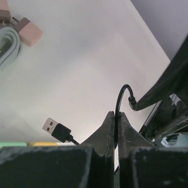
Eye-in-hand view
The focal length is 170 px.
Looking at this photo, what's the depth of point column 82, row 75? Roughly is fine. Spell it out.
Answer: Forty-four centimetres.
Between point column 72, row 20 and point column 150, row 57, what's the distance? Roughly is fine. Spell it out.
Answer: Thirty centimetres.
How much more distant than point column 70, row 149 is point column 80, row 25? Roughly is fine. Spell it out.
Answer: Forty-four centimetres.
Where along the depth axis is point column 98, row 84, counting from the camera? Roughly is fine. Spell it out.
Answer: Forty-six centimetres.
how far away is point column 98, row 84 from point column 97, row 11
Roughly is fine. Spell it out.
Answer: Twenty-three centimetres.
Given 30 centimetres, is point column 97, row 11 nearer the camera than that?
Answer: No.
